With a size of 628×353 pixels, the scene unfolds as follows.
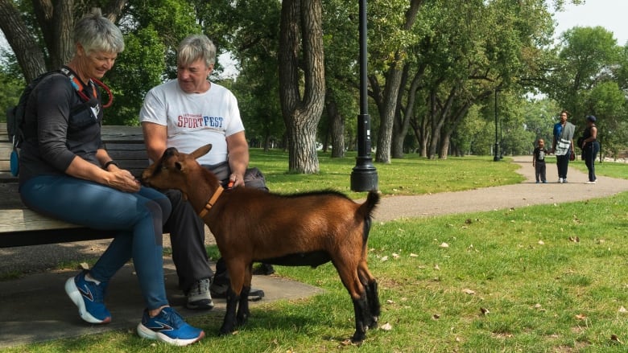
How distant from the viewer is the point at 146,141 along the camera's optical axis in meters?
4.43

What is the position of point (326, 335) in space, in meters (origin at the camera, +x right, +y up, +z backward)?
(0.08, -1.04, -3.69)

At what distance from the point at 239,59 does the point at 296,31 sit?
562 inches

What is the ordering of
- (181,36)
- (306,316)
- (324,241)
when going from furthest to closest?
(181,36) → (306,316) → (324,241)

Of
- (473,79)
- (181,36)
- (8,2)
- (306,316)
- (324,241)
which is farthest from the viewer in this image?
(473,79)

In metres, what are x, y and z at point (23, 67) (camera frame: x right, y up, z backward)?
(-7.00, 2.62, -13.70)

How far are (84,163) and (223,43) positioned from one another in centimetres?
2675

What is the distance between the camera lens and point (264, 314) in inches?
162

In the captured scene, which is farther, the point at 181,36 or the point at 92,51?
the point at 181,36

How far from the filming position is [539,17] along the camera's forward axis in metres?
35.8

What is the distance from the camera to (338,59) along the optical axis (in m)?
29.3

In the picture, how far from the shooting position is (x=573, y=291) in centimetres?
472

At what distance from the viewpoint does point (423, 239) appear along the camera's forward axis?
6.94 metres

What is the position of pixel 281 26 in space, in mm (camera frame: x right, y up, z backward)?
(-979, 4498, -17062)

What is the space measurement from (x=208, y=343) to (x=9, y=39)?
12.8m

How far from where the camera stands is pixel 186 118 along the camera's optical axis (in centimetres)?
446

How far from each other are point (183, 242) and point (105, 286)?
620 millimetres

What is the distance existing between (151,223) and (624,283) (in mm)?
3995

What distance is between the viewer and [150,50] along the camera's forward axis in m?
27.5

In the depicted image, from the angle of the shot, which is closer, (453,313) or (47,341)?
(47,341)

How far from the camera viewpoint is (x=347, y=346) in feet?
11.5

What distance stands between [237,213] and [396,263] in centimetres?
260

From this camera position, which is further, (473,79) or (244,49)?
(473,79)
